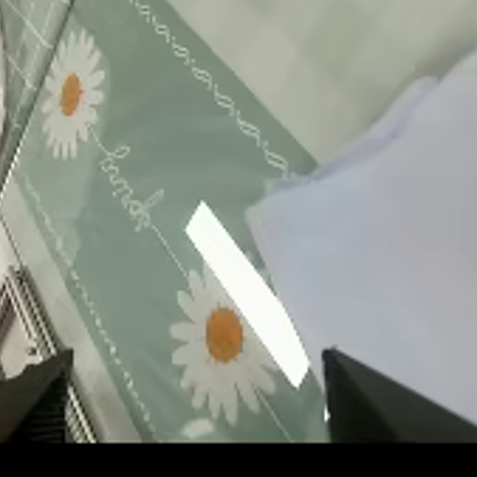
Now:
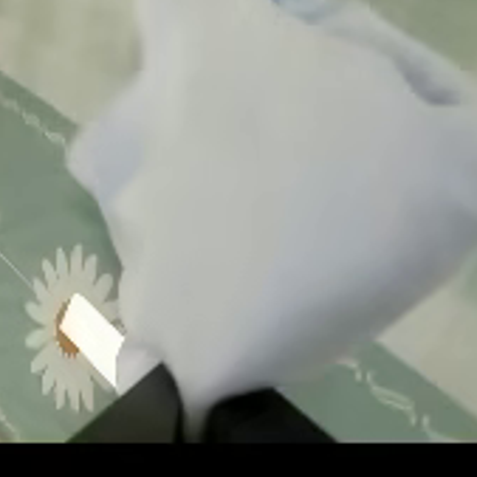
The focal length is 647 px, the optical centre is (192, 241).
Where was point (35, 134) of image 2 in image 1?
[215, 111]
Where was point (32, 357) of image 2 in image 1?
[177, 350]
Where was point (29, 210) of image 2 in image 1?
[196, 194]
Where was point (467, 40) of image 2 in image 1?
out of view
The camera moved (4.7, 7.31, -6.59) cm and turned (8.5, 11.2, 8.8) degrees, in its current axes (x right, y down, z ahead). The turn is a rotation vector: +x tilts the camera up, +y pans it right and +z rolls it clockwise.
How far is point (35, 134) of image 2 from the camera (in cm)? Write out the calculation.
Match in image 1: (215, 111)
Lens distortion: small
Corrected for the turn = (215, 111) rotated by (-8.5, -11.2, -8.8) degrees = (76, 215)
Shift in y = 215 − 134 = 81 px
Pixels from centre = 215 − 241 = -26 px
Depth = (focal length × move down − pixels from centre × move ahead) / shift = (647 × 7.31 − (-26) × (-6.59)) / 81 = (4729.57 − 171.34) / 81 = 4558.23 / 81 = 56.3 cm
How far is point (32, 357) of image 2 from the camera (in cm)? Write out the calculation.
Match in image 1: (177, 350)
Lens distortion: small
Corrected for the turn = (177, 350) rotated by (-8.5, -11.2, -8.8) degrees = (71, 467)
Shift in y = 467 − 357 = 110 px
Pixels from centre = 467 − 241 = 226 px
Depth = (focal length × move down − pixels from centre × move ahead) / shift = (647 × 7.31 − 226 × (-6.59)) / 110 = (4729.57 − (-1489.34)) / 110 = 6218.91 / 110 = 56.5 cm
